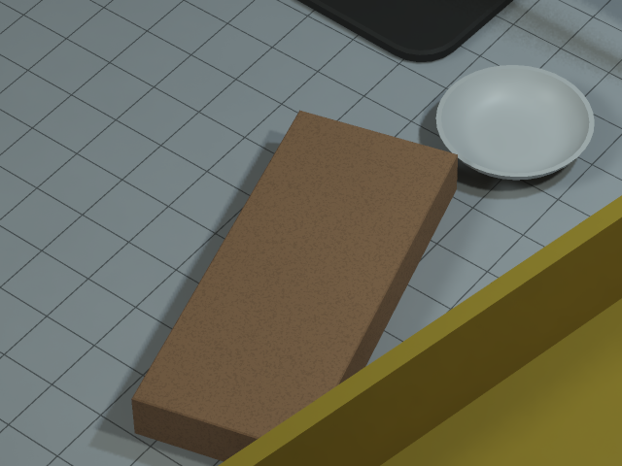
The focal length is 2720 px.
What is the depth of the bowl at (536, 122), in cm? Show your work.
Real span ≈ 9.2 cm
Edge pixels: (436, 122), (594, 122)
Apparent span = 594 − 436 = 158 px
Distance = focal length × real span / apparent span = 2720 × 9.2 / 158 = 158.4 cm
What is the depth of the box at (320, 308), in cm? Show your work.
Real span ≈ 10.3 cm
Edge pixels: (218, 249), (377, 341)
Apparent span = √((377 − 218)² + (341 − 249)²) = 184 px
Distance = focal length × real span / apparent span = 2720 × 10.3 / 184 = 152.3 cm
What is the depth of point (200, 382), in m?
1.452
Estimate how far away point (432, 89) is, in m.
1.645
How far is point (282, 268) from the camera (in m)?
1.507
